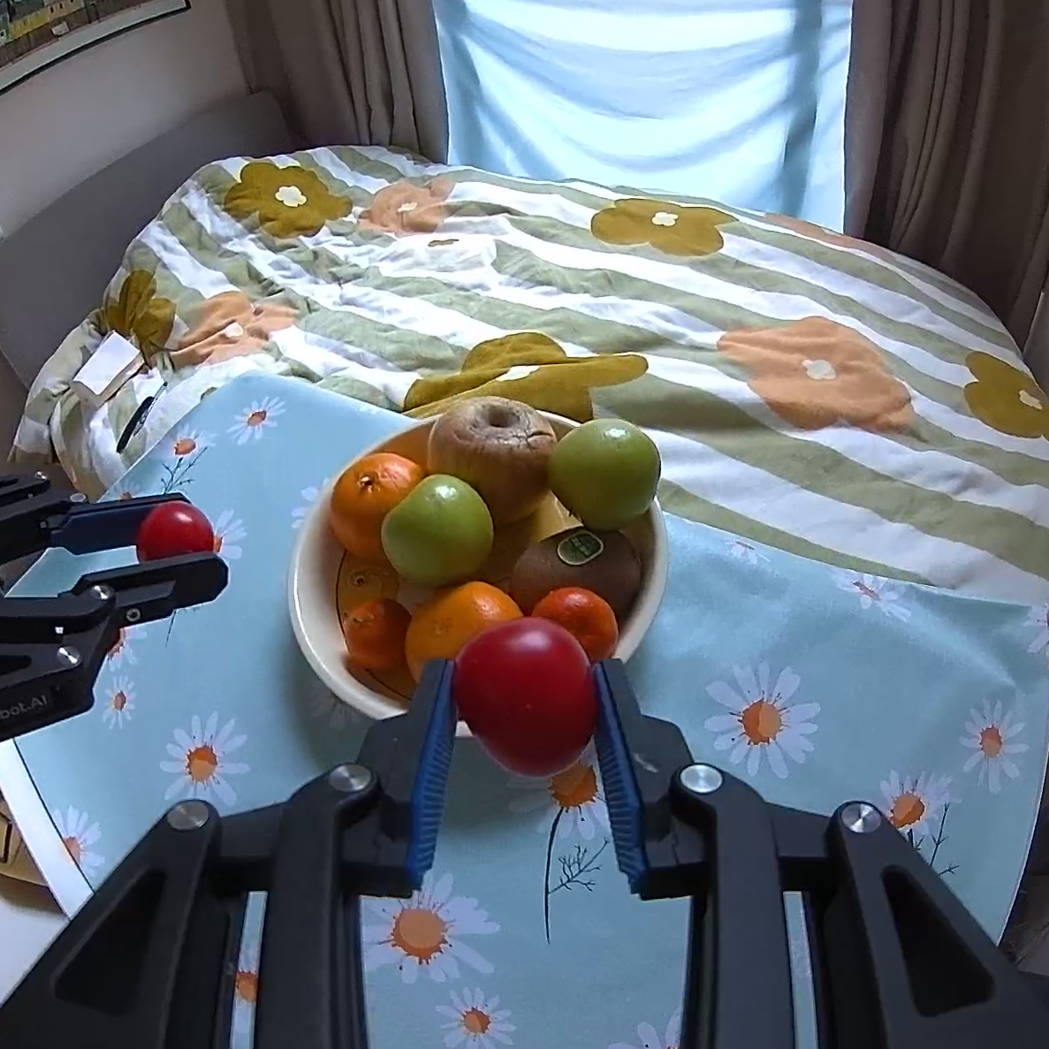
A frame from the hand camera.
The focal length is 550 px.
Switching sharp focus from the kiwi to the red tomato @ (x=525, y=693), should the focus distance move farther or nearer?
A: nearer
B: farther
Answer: A
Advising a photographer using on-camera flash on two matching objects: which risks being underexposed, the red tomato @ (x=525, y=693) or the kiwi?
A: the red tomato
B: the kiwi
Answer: B
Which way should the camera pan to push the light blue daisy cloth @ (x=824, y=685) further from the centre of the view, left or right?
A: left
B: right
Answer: A
